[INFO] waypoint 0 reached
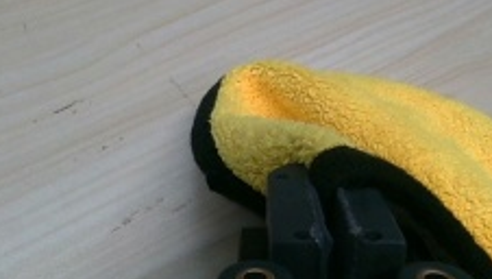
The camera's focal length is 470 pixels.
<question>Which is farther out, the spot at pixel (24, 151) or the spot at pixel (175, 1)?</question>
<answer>the spot at pixel (175, 1)</answer>
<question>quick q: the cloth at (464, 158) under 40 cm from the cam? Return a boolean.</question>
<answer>true</answer>
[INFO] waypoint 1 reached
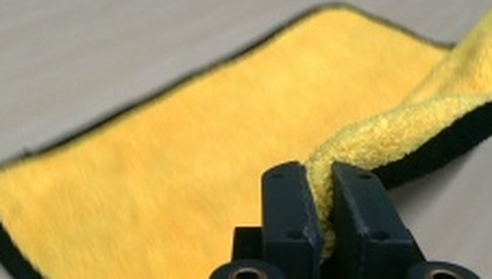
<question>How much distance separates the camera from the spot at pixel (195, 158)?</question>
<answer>29.6 cm</answer>
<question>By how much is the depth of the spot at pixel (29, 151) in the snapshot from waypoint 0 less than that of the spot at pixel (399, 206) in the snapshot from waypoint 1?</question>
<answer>9.1 cm</answer>
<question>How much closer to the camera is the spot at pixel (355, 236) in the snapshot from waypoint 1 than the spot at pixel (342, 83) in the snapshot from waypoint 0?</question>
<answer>10.8 cm</answer>
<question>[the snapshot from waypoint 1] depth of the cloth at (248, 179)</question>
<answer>28.4 cm</answer>
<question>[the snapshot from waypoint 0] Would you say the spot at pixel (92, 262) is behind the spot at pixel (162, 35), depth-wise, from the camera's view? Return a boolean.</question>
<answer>false</answer>
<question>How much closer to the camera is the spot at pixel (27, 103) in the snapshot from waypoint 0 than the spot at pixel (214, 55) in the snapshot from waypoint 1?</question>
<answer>19.0 cm</answer>
